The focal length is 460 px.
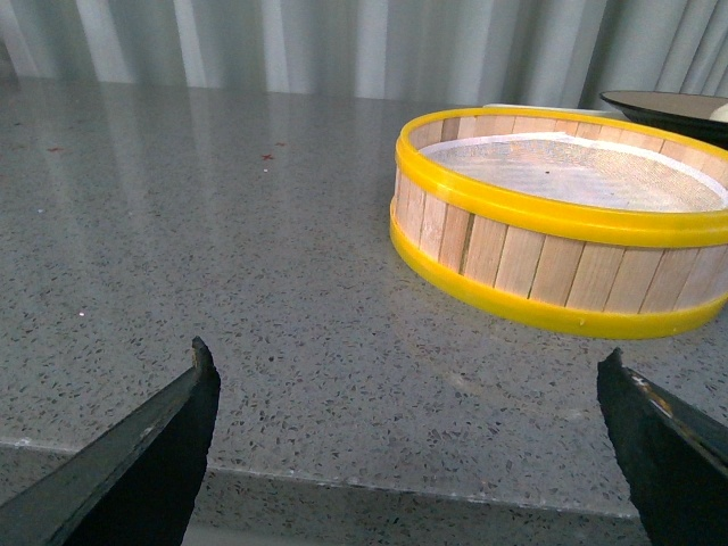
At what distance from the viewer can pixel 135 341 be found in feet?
0.696

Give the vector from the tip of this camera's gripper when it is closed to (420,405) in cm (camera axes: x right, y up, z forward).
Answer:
(1.4, -3.0, 8.4)

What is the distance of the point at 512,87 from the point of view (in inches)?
29.50

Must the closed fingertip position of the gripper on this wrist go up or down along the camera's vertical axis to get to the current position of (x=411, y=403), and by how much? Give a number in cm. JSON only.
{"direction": "down", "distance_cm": 3.0}

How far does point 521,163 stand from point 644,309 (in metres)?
0.191

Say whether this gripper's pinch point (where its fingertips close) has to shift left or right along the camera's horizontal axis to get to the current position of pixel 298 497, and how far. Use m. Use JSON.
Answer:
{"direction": "left", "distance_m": 0.032}

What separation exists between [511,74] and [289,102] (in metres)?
0.364

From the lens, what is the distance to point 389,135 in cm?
56.5

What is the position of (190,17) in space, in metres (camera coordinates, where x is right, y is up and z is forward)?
(-0.267, 0.404, 0.693)

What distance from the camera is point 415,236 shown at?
10.58 inches

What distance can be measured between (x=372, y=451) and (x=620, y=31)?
781 millimetres

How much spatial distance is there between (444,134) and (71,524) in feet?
1.156

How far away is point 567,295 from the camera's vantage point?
22.1cm

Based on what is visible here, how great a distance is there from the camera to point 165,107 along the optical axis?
665 millimetres

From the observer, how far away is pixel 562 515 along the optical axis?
15.2 centimetres

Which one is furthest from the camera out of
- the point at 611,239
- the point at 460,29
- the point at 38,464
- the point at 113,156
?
the point at 460,29

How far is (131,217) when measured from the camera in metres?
0.328

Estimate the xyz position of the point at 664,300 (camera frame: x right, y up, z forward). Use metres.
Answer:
(0.147, -0.010, 0.220)

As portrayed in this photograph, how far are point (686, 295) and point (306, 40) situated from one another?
680 mm

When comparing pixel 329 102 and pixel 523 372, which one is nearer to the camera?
pixel 523 372

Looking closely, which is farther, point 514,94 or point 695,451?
point 514,94

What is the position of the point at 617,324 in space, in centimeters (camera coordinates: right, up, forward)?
(12.6, -2.2, 22.4)

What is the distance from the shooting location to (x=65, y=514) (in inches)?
2.31

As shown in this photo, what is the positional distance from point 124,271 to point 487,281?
207 mm

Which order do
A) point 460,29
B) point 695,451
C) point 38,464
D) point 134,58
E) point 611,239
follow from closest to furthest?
point 695,451 → point 38,464 → point 611,239 → point 460,29 → point 134,58

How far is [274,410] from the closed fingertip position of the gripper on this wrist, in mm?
96

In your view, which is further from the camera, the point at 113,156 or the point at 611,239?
the point at 113,156
